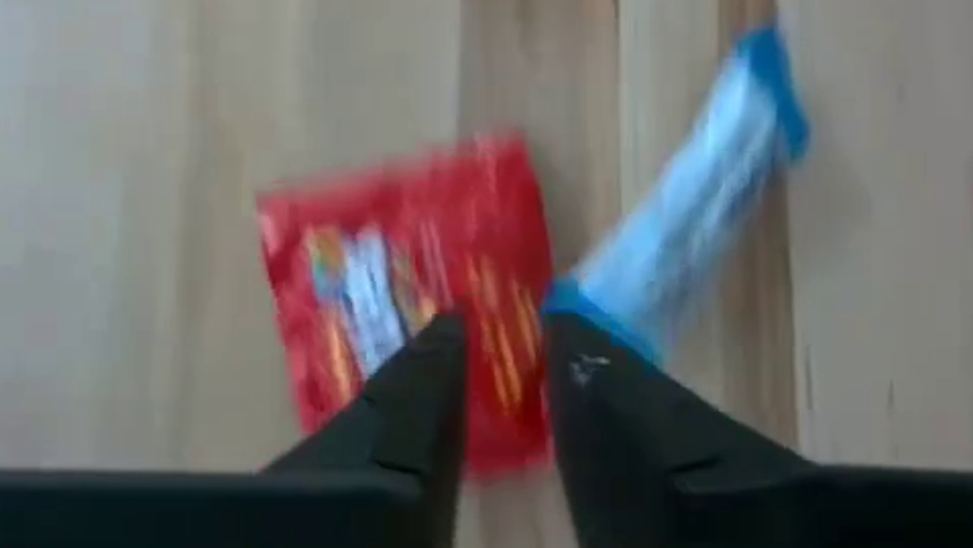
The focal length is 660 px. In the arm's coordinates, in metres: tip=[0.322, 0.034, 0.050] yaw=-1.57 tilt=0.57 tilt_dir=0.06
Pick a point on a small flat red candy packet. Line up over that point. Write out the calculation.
Small flat red candy packet: pixel (410, 290)
Spot straight below the gripper: (504, 354)
Gap right in the image ~ -0.022 m
Gap up in the image ~ 0.015 m
Image right, in the arm's axes = (cos(yaw), sin(yaw)) = (cos(-1.57), sin(-1.57)) = (0.001, -1.000)
Image up, in the arm's axes = (-sin(yaw), cos(yaw)) = (1.000, 0.001)
Move = gap right * image right + gap up * image up = -0.022 * (0.001, -1.000) + 0.015 * (1.000, 0.001) = (0.015, 0.022) m
Target = tip + move = (0.322, 0.034) + (0.015, 0.022) = (0.337, 0.056) m
Distance to move = sqrt(0.015**2 + 0.022**2) = 0.027 m
Lined up before the move (within 0.02 m)? 0.027 >= 0.02, so no
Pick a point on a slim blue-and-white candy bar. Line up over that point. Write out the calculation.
Slim blue-and-white candy bar: pixel (676, 202)
Spot straight below the gripper: (504, 354)
Gap right in the image ~ 0.040 m
Gap up in the image ~ 0.033 m
Image right, in the arm's axes = (cos(yaw), sin(yaw)) = (cos(-1.57), sin(-1.57)) = (0.001, -1.000)
Image up, in the arm's axes = (-sin(yaw), cos(yaw)) = (1.000, 0.001)
Move = gap right * image right + gap up * image up = 0.040 * (0.001, -1.000) + 0.033 * (1.000, 0.001) = (0.033, -0.040) m
Target = tip + move = (0.322, 0.034) + (0.033, -0.040) = (0.355, -0.006) m
Distance to move = sqrt(0.033**2 + (-0.040)**2) = 0.052 m
Lined up before the move (within 0.02 m)? 0.052 >= 0.02, so no
